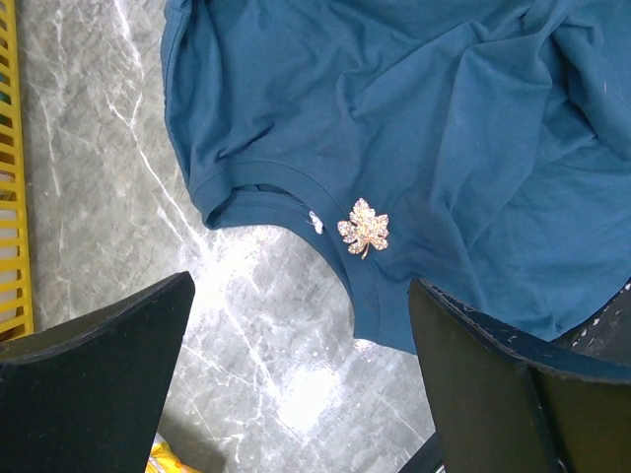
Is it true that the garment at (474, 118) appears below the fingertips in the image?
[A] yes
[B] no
B
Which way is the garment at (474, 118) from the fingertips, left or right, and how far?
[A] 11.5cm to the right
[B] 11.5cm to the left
A
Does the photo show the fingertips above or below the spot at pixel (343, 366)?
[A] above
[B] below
A
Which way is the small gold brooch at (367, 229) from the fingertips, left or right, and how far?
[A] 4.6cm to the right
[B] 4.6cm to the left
A
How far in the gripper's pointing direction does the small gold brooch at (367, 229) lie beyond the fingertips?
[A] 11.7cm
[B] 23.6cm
A
